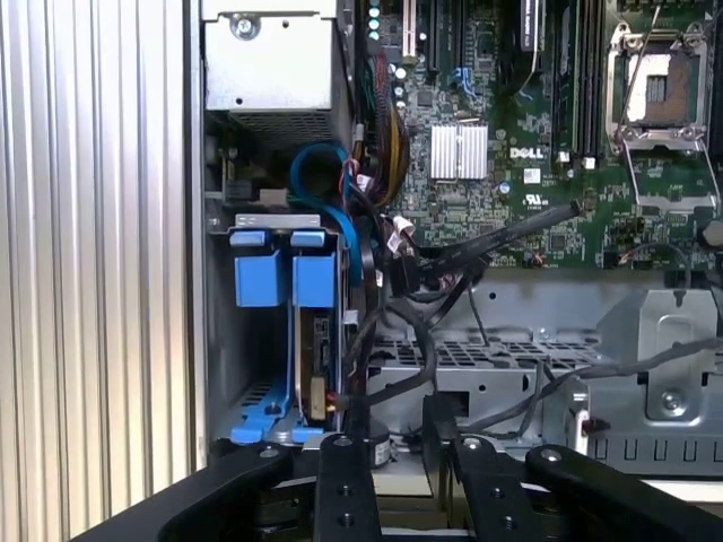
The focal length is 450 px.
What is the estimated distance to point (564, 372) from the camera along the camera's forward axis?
28.1 centimetres

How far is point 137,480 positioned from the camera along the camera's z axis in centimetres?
40.0

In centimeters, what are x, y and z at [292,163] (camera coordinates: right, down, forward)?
(-5.0, -8.0, 31.8)

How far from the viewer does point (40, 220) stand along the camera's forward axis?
388 mm

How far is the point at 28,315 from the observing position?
1.288ft

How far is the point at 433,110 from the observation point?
353 mm

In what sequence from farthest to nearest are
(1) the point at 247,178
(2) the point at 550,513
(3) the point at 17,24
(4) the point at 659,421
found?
(3) the point at 17,24, (4) the point at 659,421, (1) the point at 247,178, (2) the point at 550,513

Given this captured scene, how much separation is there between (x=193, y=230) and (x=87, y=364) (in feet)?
0.85

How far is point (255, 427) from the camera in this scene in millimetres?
240

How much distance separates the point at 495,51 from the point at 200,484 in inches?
14.34

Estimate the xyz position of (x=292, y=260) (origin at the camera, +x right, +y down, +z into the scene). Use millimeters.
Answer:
(-39, -9, 248)

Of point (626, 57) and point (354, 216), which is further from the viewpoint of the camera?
point (626, 57)

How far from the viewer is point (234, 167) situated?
251 mm

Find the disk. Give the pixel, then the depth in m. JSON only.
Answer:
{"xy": [318, 281], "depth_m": 0.230}

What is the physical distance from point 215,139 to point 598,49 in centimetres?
29.6

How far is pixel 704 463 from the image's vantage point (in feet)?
0.94

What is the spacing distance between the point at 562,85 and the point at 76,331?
0.45 m

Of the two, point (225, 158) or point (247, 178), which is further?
point (247, 178)
